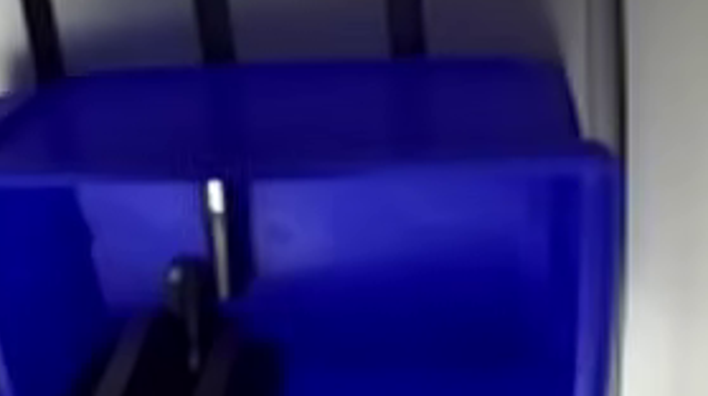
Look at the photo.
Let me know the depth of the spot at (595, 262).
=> ~18.3 cm
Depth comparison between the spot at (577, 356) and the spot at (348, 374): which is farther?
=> The spot at (348, 374)
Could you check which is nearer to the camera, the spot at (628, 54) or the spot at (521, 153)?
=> The spot at (521, 153)
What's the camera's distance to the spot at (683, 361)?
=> ~27.0 cm
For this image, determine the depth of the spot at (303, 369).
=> ~27.8 cm
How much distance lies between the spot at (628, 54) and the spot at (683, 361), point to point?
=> ~9.4 cm
